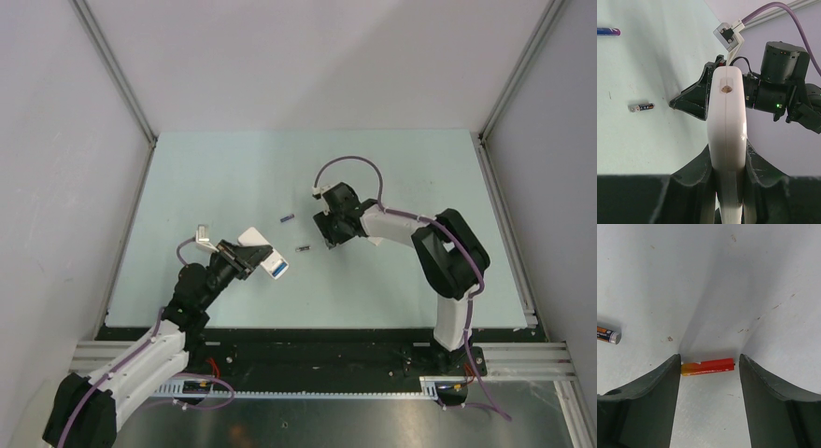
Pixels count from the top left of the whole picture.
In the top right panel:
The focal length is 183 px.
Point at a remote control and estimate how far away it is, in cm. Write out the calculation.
Location: (728, 121)
Edge pixels: (708, 145), (745, 144)
Span in pixels = sqrt((745 - 708)**2 + (145 - 144)**2) = 37 px
Physical span ~ 1.7 cm
Distance = focal length * physical span / span in pixels = 183 * 1.7 / 37 = 8.4 cm
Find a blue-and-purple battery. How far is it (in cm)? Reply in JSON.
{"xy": [604, 31], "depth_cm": 24.7}
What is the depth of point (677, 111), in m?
0.372
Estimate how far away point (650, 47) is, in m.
0.339
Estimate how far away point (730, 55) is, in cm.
31.2
